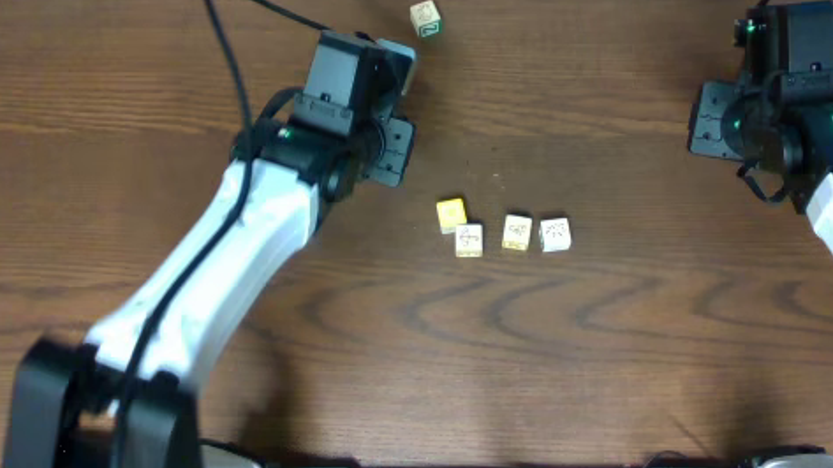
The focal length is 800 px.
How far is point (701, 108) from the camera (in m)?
0.70
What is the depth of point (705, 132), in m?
0.70
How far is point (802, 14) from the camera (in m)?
0.57
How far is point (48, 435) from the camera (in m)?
0.43
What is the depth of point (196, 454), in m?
0.46
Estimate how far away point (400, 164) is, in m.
0.76
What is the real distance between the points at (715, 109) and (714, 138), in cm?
2.5
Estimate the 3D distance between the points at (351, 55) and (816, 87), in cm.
34.3
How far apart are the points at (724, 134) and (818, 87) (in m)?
0.13
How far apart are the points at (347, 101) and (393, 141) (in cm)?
13.0
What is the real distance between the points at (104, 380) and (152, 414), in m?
0.06
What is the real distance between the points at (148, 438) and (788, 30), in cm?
48.5
